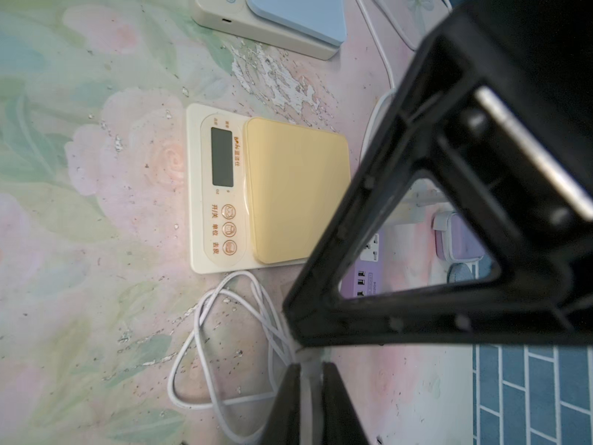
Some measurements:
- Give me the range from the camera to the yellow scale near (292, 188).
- That's 25.9 centimeters.
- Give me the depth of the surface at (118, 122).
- It's 20.5 centimeters away.
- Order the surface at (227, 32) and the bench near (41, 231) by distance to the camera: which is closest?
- The bench near (41, 231) is nearer the lens.
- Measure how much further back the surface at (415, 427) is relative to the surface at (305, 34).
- Just about 11.0 centimeters.
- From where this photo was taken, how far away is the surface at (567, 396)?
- 40.7 centimeters or so.
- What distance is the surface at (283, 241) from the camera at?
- The camera is 24.6 centimeters from the surface at (283, 241).
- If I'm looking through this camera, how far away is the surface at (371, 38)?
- Its depth is about 39.8 centimeters.
